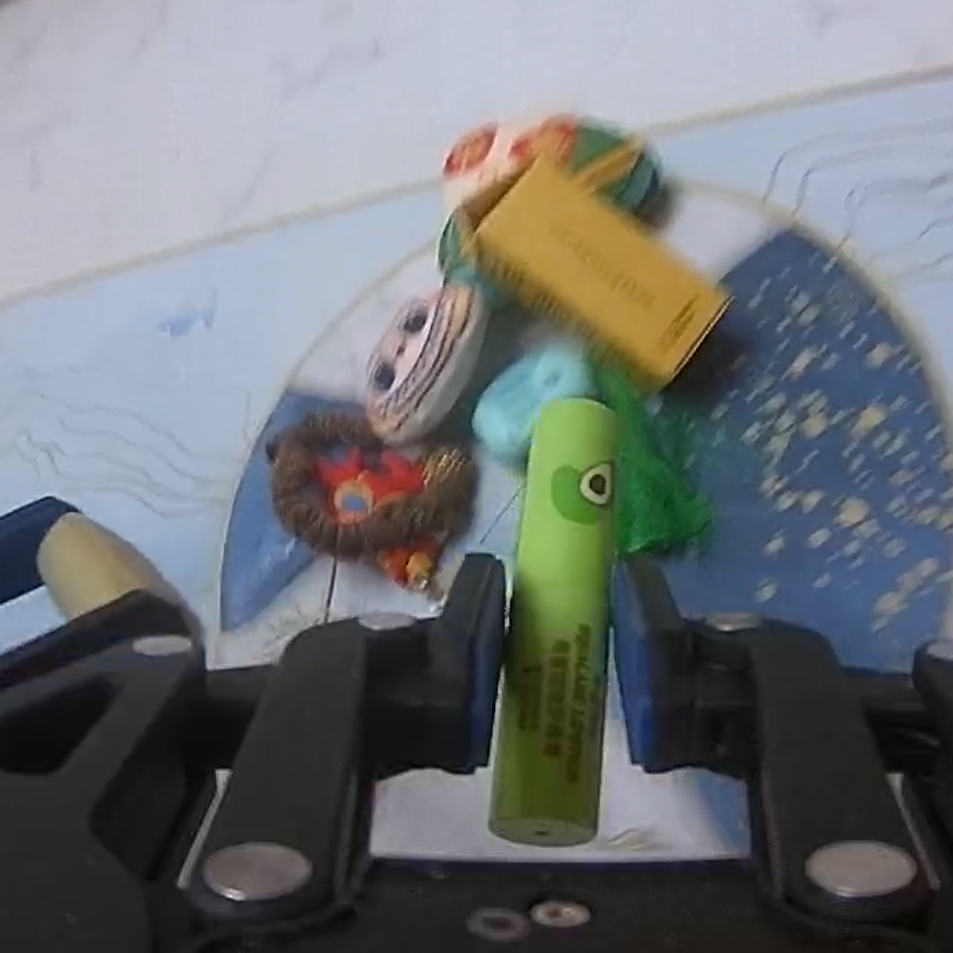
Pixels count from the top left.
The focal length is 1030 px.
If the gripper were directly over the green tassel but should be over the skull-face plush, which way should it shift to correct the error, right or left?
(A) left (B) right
A
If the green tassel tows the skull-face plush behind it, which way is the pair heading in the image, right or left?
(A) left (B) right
B
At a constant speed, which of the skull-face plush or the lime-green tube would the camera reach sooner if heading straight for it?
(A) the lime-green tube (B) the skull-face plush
A
